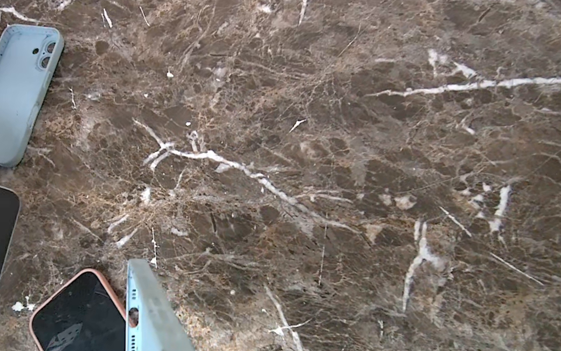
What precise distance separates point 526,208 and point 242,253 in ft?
0.742

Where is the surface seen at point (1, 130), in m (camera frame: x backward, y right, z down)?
(-0.327, -0.286, -0.046)

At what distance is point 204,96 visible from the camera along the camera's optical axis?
357mm

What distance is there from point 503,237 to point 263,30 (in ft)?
0.890

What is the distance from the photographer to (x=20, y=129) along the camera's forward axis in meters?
0.329

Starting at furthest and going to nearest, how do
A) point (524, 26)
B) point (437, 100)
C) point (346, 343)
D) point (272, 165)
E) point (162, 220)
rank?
point (524, 26)
point (437, 100)
point (272, 165)
point (162, 220)
point (346, 343)

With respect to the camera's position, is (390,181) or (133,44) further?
(133,44)

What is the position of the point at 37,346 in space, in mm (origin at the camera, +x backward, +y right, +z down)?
(-251, -199, 132)

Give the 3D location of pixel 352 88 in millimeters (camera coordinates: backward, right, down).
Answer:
(-368, 61, -72)

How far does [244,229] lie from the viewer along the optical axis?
12.28 inches

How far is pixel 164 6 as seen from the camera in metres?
0.394

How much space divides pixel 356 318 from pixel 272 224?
3.78 inches

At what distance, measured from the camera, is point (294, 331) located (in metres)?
0.285

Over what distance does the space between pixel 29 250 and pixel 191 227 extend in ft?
0.506

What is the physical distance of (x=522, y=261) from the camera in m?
0.320

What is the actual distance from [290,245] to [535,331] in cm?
18.3

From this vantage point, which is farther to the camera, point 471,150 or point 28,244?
point 471,150

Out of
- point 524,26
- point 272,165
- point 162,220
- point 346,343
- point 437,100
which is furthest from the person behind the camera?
point 524,26

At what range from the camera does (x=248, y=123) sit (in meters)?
0.349

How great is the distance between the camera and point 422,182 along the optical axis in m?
0.339

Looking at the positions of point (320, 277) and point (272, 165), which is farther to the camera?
point (272, 165)

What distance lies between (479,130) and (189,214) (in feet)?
0.841

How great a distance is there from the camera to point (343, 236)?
1.038 feet
